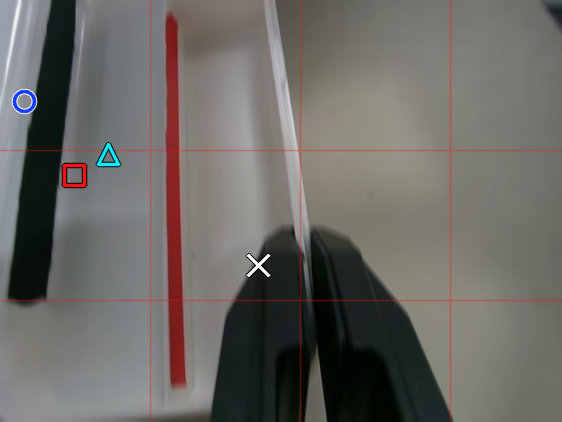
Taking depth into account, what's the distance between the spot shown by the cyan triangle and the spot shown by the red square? About 1.4 centimetres.
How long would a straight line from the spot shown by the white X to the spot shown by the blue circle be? About 10.0 centimetres.
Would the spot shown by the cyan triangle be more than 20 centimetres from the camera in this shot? No.
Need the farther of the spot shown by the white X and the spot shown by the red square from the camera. The spot shown by the red square.
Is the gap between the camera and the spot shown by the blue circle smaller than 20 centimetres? Yes.
